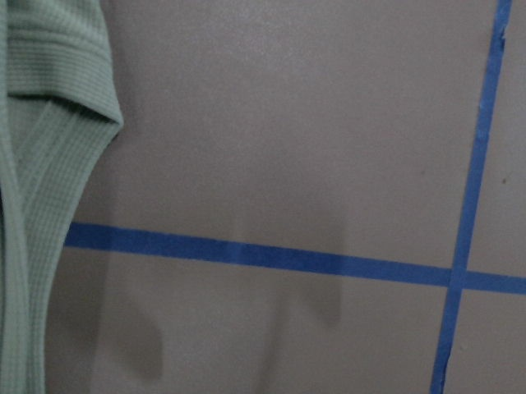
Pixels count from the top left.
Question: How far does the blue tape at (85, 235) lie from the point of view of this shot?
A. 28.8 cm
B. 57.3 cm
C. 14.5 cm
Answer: C

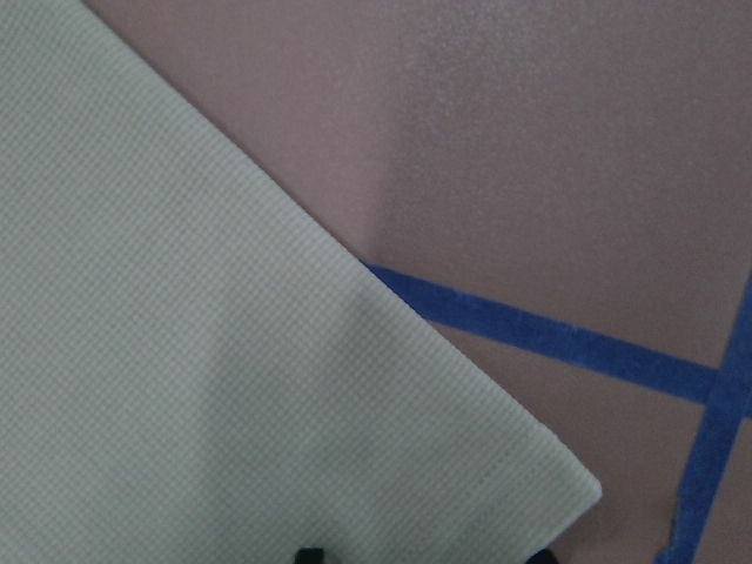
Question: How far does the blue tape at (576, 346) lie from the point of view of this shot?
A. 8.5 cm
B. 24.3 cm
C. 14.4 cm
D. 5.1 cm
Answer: C

